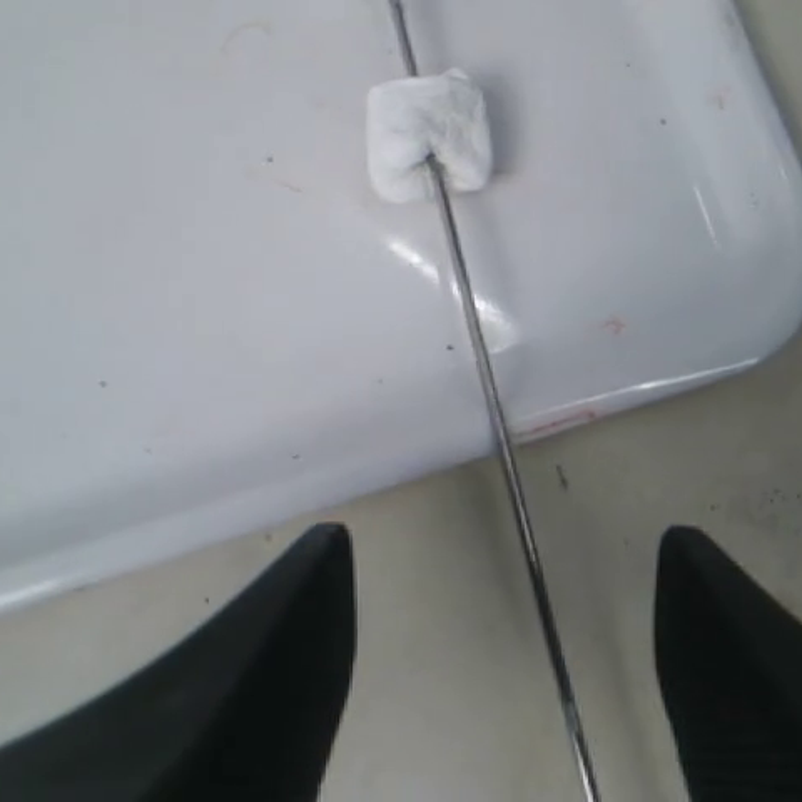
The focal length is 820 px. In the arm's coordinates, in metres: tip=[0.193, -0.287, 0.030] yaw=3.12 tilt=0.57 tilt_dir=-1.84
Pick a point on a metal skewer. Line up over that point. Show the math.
Metal skewer: at (507, 453)
Where the gripper would land: (479, 569)
Offset right in the picture: about 0.005 m
Offset up in the picture: about 0.022 m
Picture right, in the arm's axes = (cos(yaw), sin(yaw)) = (cos(3.12), sin(3.12)) = (-1.000, 0.022)
Picture up, in the arm's axes = (-sin(yaw), cos(yaw)) = (-0.022, -1.000)
Move = offset right * picture right + offset up * picture up = 0.005 * (-1.000, 0.022) + 0.022 * (-0.022, -1.000) = (-0.005, -0.022) m
Goal = tip + move = (0.193, -0.287) + (-0.005, -0.022) = (0.188, -0.309) m
Distance to move = sqrt((-0.005)^2 + (-0.022)^2) = 0.023 m
Lined up before moving (within 0.02 m)? 0.023 >= 0.02, so no
